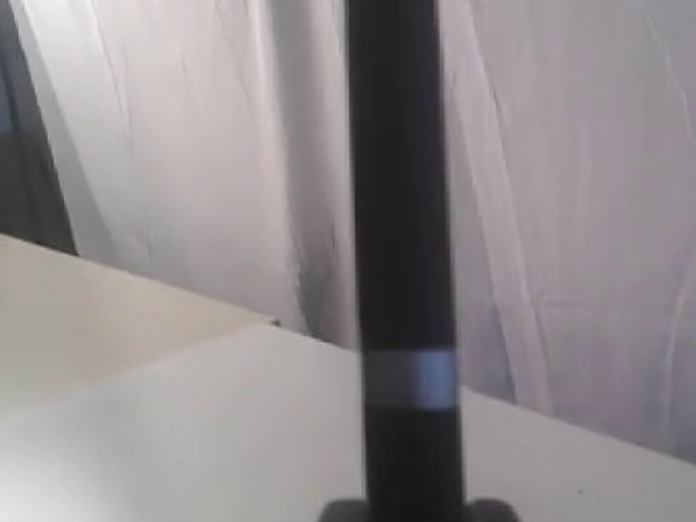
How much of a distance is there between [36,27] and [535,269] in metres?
1.470

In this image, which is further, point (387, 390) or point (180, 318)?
point (180, 318)

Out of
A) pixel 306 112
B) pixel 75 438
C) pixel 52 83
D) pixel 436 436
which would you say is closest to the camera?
pixel 436 436

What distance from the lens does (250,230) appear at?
4.979 feet

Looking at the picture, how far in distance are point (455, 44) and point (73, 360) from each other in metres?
0.653

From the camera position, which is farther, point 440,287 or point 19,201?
point 19,201

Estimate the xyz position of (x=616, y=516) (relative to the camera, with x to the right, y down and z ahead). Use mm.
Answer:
(185, 176, 687)

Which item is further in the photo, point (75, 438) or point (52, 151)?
point (52, 151)

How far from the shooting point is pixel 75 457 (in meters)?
0.990

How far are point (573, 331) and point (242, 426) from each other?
0.329 m

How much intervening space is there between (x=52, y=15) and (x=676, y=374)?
1.531 metres

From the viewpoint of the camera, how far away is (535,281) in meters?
0.981

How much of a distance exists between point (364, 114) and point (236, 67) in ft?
4.393

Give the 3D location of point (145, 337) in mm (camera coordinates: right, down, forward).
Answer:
(-265, 101, 1347)

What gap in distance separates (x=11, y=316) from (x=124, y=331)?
0.299 metres

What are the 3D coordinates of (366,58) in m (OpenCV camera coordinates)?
(0.002, -0.020, 0.104)

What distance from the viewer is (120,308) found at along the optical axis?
152.9cm

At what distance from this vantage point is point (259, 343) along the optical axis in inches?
48.43

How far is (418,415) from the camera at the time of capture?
0.329 feet

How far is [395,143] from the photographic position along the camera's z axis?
0.102 m

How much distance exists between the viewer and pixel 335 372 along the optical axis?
107.4 centimetres

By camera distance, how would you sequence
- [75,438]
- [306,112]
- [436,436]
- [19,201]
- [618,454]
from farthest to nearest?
[19,201] > [306,112] > [75,438] > [618,454] > [436,436]

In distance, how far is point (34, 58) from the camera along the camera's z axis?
218.3 centimetres
